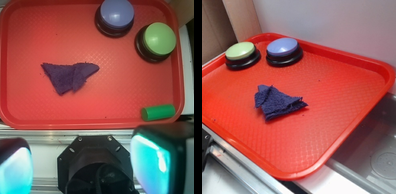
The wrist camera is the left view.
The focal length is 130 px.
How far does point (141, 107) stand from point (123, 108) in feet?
0.133

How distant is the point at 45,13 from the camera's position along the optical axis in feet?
0.948

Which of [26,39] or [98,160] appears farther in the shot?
[26,39]

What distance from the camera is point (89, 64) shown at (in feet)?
0.936

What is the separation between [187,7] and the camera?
267 mm

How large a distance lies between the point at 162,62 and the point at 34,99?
0.981 ft

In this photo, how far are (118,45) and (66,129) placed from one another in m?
0.219

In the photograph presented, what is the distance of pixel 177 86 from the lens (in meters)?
0.307

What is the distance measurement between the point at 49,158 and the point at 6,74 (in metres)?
0.209

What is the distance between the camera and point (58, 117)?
0.281 m

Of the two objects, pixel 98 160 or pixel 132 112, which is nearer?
pixel 98 160

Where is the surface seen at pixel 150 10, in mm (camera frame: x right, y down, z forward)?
(129, -207, 317)

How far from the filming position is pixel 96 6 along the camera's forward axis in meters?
0.303

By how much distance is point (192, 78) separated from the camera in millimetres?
327

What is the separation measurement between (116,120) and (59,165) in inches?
5.80

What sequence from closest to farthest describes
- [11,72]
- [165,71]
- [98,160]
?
[98,160], [11,72], [165,71]

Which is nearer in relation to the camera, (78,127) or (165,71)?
(78,127)

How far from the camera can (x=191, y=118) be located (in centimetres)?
32.1

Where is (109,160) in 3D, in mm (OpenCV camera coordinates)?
(20, 98, 206)

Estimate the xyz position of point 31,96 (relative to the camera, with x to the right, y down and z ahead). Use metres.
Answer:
(-0.141, -0.002, 0.276)

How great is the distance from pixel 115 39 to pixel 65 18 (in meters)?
0.124

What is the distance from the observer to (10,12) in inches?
10.90

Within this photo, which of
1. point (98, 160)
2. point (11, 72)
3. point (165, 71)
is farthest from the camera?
point (165, 71)
